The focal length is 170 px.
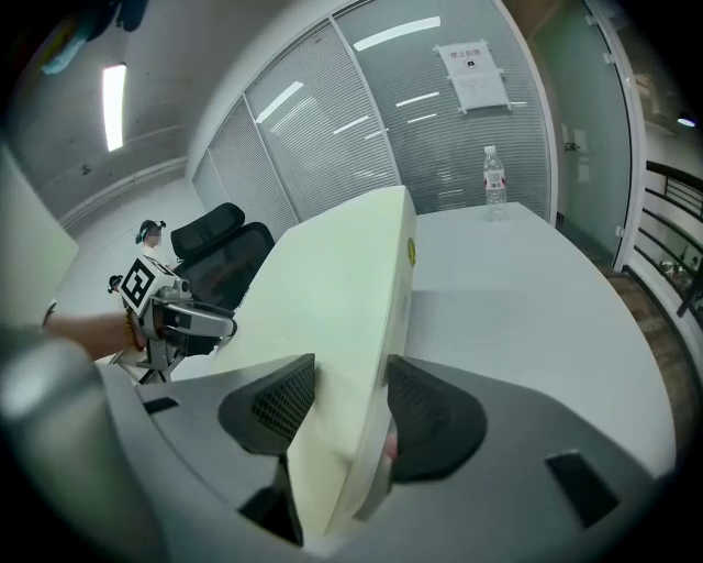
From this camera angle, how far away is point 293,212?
1603 mm

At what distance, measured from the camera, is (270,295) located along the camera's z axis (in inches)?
6.42

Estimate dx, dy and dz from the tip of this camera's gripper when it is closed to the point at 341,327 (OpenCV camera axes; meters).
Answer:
(-0.001, -0.020, 0.003)

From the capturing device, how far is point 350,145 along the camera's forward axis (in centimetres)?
102.3

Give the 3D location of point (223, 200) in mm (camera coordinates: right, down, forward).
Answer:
(-1928, -1157, 1974)

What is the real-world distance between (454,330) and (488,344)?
0.051 meters

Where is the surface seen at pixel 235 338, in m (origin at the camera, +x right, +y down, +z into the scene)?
(-0.147, 0.074, 0.176)

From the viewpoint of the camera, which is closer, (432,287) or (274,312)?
(274,312)

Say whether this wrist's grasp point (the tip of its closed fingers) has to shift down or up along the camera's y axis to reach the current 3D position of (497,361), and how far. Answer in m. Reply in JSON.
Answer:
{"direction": "down", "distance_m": 0.047}

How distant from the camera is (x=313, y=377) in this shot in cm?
9.6

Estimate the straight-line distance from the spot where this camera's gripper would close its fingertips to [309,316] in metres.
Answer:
0.041

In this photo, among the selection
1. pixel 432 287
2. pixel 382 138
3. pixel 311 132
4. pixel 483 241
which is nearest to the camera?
pixel 432 287

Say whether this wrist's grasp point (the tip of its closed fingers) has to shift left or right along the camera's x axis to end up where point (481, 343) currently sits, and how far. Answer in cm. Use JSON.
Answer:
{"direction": "right", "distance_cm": 17.4}

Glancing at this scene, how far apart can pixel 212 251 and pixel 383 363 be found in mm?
817

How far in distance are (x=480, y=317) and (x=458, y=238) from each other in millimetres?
292

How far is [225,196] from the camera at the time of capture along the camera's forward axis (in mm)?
1897

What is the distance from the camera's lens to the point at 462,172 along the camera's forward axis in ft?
2.783

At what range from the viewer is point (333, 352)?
0.340ft

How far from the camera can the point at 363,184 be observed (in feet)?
3.842

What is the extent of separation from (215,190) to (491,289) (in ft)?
10.397

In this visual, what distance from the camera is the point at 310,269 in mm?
149

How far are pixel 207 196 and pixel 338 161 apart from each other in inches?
101.81

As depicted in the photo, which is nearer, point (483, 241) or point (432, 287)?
point (432, 287)

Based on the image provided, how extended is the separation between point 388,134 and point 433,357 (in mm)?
1275

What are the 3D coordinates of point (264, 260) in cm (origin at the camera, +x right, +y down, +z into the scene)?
(-44.1, -9.1, 76.5)

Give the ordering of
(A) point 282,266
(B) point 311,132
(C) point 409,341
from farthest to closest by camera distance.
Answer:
(B) point 311,132 > (C) point 409,341 > (A) point 282,266

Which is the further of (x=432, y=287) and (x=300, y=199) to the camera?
(x=300, y=199)
